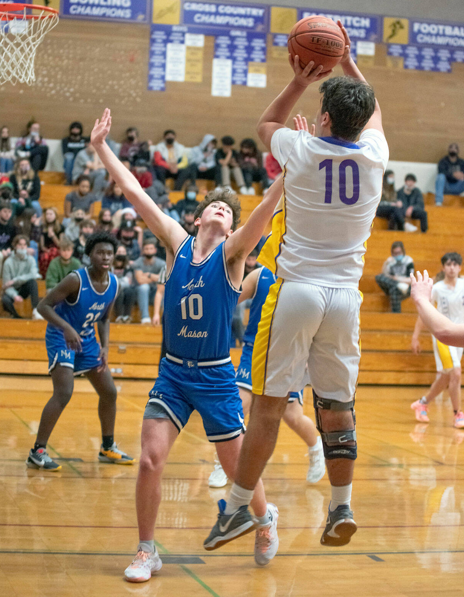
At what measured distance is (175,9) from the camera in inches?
604

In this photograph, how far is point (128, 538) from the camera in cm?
421

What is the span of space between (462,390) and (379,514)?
6.99m

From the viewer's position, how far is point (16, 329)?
34.1 ft

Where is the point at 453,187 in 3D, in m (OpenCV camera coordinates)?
(4.88, -2.44, 16.33)

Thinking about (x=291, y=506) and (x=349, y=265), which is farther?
(x=291, y=506)

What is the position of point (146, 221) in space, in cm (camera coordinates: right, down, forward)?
(-45, -41, 392)

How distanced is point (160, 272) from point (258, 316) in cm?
571

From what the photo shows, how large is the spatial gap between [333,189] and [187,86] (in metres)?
13.5

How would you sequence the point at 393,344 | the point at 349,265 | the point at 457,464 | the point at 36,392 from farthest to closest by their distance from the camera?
the point at 393,344 → the point at 36,392 → the point at 457,464 → the point at 349,265

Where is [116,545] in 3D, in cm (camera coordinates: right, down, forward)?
(-64, 136, 408)

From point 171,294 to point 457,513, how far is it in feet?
8.73

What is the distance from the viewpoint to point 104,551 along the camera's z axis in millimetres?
3968

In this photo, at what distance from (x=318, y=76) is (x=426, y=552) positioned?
2688 millimetres

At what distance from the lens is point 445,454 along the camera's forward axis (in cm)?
695

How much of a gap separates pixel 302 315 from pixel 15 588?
181cm

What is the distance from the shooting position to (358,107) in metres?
3.08

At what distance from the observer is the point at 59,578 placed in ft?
11.6

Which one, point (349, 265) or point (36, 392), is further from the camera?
point (36, 392)

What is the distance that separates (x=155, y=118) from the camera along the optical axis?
15682 millimetres

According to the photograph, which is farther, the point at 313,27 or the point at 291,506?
the point at 291,506

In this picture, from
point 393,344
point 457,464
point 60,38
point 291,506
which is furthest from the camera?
point 60,38

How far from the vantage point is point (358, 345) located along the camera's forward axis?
318 centimetres
